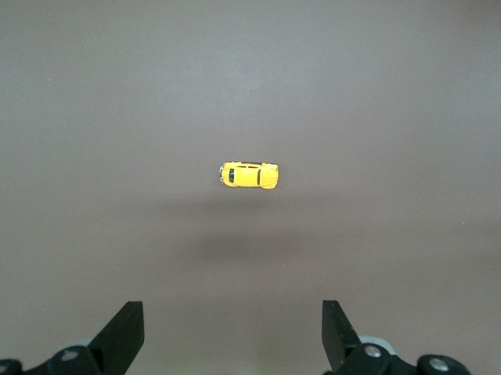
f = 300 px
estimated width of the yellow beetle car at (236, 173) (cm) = 4.5
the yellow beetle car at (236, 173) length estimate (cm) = 10.9
